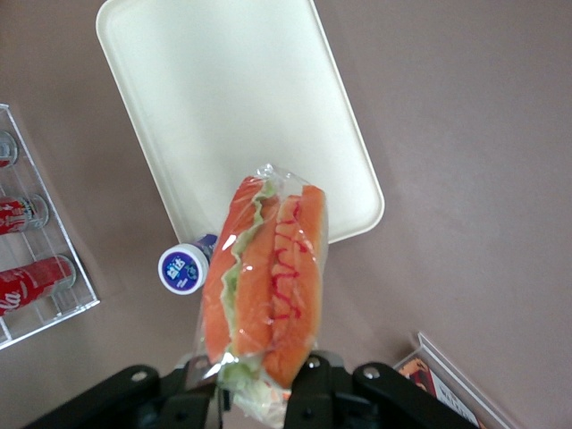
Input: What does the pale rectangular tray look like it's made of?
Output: Smooth, hard plastic
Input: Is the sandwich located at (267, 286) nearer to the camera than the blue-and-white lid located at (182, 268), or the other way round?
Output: the sandwich
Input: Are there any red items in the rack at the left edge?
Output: Yes, there are red items in the rack on the left.
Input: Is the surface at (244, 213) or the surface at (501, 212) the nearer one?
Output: the surface at (244, 213)
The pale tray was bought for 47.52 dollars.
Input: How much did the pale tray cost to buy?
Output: The pale tray cost 47.52 dollars.
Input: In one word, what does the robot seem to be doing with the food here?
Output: Grasping
